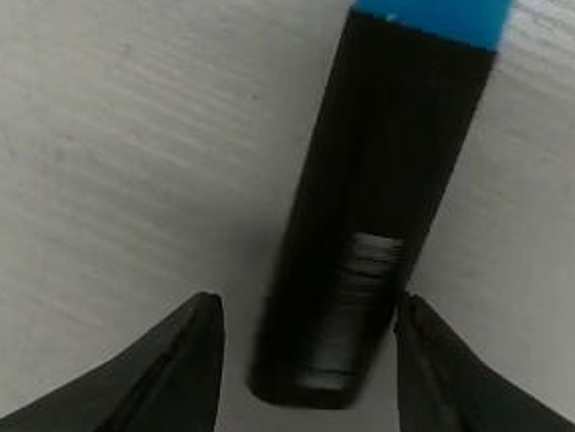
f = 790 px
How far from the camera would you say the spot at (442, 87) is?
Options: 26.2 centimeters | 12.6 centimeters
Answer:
12.6 centimeters
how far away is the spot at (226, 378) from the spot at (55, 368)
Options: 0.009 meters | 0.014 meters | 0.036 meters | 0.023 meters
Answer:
0.036 meters
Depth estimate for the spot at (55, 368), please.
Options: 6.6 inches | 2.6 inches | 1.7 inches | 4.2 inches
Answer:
6.6 inches
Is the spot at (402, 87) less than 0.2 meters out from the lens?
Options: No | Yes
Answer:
Yes
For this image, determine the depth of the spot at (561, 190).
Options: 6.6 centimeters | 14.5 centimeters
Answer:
14.5 centimeters
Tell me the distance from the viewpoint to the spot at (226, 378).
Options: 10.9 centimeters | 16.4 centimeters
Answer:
16.4 centimeters
